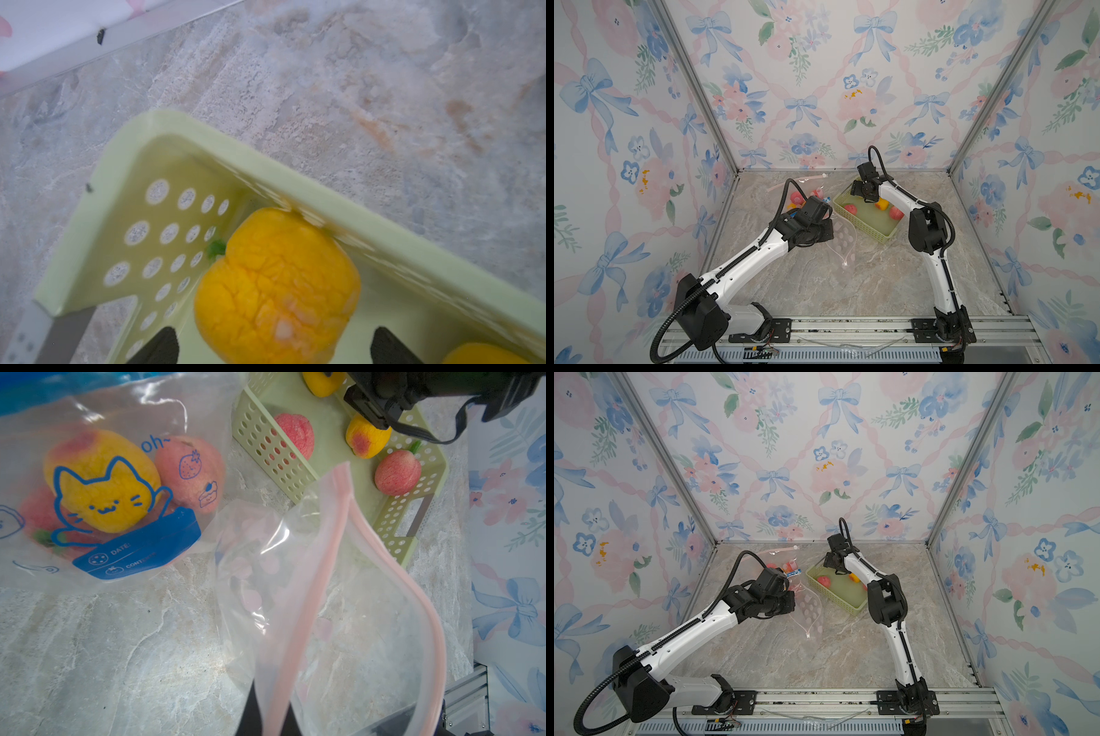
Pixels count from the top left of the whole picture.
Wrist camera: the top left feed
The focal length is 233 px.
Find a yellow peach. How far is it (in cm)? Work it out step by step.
Position in the image: (275, 288)
Opposite edges: (220, 259), (337, 342)
Apparent span = √((337 − 220)² + (342 − 259)²) = 143 px
Physical span ≈ 5.3 cm
Depth = focal length × physical span ÷ apparent span = 233 × 5.3 ÷ 143 = 8.6 cm
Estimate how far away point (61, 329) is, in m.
0.08
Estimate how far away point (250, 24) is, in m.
0.16
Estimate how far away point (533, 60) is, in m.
0.12
